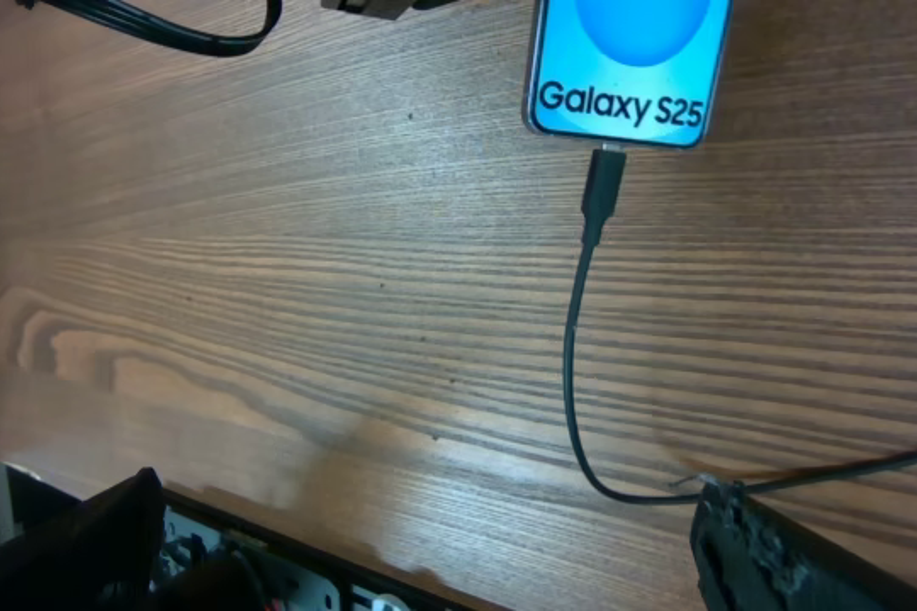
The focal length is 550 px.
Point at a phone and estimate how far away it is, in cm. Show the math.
Pixel: (625, 61)
Edges: (532, 57), (717, 75)
Size in pixels = sqrt((717 - 532)**2 + (75 - 57)**2) = 186 px
Actual size ~ 6.1 cm
Distance = focal length * actual size / size in pixels = 550 * 6.1 / 186 = 18.0 cm
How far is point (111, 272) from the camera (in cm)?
51.5
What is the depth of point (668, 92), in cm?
17.9
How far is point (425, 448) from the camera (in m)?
0.342
